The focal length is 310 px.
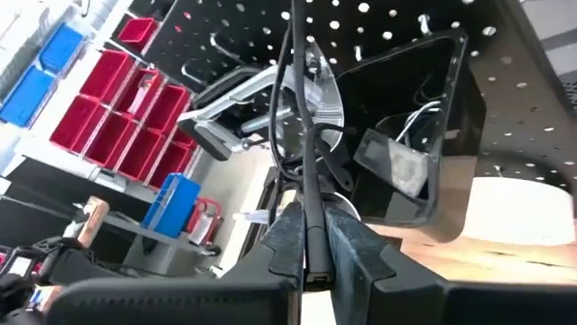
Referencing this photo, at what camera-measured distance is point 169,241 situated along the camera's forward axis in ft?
8.133

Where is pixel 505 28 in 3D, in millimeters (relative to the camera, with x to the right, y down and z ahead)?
(119, -73, 170)

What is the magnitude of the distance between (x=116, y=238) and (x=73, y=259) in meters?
3.210

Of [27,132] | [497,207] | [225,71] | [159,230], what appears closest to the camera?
[497,207]

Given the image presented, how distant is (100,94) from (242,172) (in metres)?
1.763

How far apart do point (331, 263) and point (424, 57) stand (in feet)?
0.506

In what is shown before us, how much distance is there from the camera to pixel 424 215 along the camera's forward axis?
0.472 feet

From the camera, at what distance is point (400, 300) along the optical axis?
4.9 centimetres

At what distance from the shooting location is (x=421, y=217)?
0.144 m

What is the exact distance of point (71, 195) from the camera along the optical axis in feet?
11.423

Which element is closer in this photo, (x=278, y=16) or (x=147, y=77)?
(x=278, y=16)

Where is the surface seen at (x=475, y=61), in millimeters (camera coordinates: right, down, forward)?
(117, -63, 195)

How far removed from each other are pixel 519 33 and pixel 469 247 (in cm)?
31.7

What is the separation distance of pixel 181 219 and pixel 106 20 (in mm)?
3014

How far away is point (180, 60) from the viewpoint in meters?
0.319

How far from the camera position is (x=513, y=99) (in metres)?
0.211

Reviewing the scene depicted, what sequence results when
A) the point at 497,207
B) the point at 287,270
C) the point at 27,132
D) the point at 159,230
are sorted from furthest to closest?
the point at 27,132 > the point at 159,230 > the point at 497,207 > the point at 287,270

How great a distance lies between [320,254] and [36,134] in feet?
12.920

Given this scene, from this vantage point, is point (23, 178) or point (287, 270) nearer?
point (287, 270)

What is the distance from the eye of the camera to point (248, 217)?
0.356 m

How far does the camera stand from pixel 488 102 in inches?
8.70

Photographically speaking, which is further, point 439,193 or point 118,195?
point 118,195

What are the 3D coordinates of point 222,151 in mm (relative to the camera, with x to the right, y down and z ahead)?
(-90, -15, 427)
